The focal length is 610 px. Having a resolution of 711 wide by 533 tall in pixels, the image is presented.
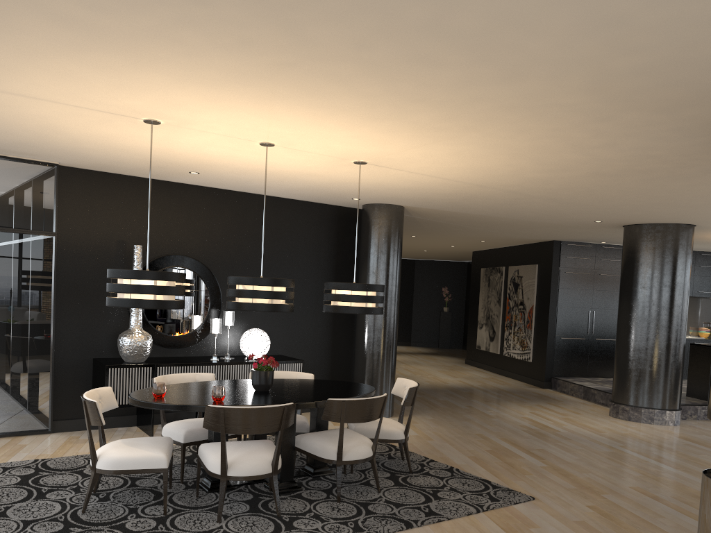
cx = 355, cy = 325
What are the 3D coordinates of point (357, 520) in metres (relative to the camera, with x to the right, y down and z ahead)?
(0.02, 1.36, 4.26)

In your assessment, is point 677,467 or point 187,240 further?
point 187,240

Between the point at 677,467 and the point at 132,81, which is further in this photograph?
the point at 677,467

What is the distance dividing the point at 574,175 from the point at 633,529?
3.00 m

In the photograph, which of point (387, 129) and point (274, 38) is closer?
point (274, 38)

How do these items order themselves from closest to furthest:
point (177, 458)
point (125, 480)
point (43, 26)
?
1. point (43, 26)
2. point (125, 480)
3. point (177, 458)

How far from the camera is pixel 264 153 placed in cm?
518

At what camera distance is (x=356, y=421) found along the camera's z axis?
15.2 ft

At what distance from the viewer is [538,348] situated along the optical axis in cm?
1157

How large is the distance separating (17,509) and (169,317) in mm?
3076

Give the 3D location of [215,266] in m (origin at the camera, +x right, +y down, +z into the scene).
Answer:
(-1.64, -0.69, 7.20)

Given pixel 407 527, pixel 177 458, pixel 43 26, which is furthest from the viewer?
pixel 177 458

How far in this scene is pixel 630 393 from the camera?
8.53 m

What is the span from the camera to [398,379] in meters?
5.88

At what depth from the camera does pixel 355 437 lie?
493cm

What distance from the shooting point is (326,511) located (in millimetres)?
4414

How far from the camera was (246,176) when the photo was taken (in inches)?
249

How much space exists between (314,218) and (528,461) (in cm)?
398

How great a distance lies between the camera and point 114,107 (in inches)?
159

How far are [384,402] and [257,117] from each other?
2.30 m

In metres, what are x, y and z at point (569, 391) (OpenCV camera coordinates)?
(3.75, 1.17, 10.74)

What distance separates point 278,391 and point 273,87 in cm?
240

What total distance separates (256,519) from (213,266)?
3743 mm
